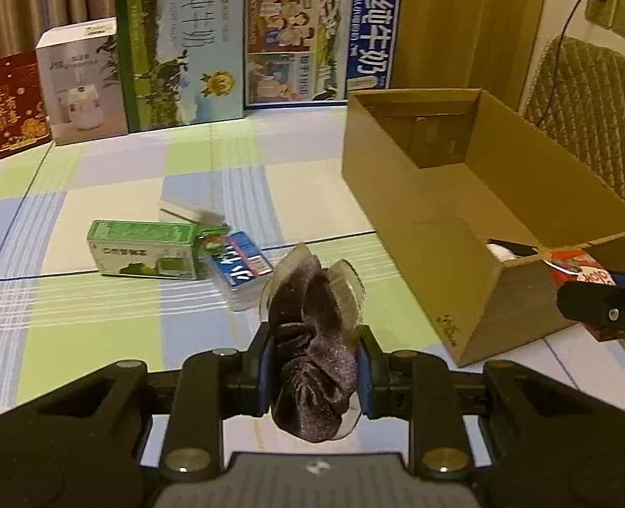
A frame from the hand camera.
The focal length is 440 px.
| measured distance the surface at [561, 208] to the surface at [581, 119] (inches) | 19.5 |
| the surface at [561, 208] camera range (inches) | 18.7 |
| true distance the surface at [428, 459] to the surface at [321, 505] (inches) | 0.8 |
| camera depth of the surface at [321, 505] (inches) | 2.1 |
| farther of the surface at [428, 459] and the surface at [257, 234] | surface at [257, 234] |
| the surface at [118, 197] distance from lens (inches) | 21.6 |
| measured depth of the surface at [482, 481] (inches) | 2.2 |
